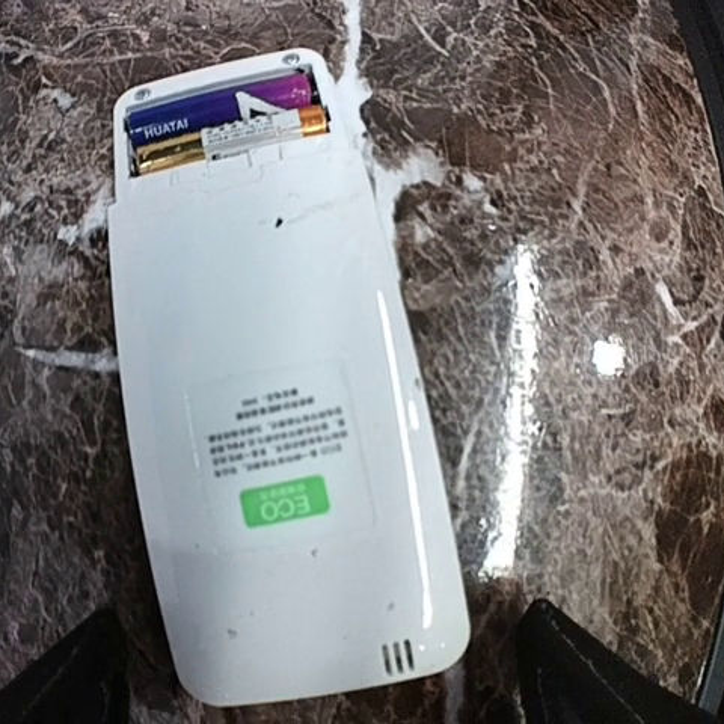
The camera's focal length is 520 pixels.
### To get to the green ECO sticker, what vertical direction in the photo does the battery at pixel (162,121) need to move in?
Down.

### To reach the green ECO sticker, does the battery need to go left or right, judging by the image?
Right.

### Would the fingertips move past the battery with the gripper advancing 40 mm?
No.

